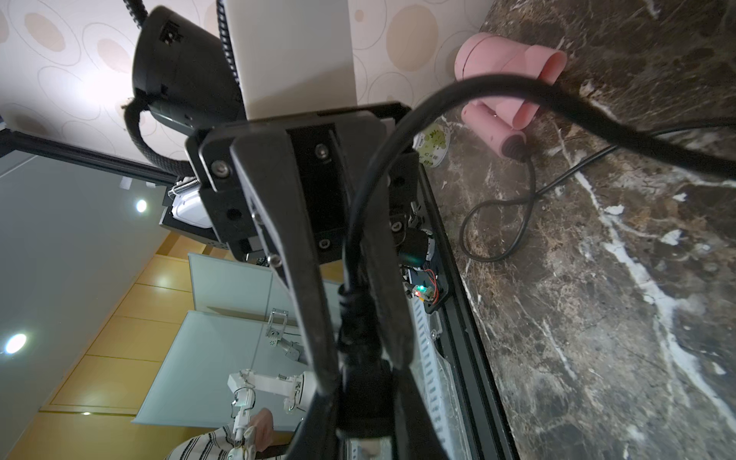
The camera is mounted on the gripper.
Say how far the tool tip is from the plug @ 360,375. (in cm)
about 1.9 cm
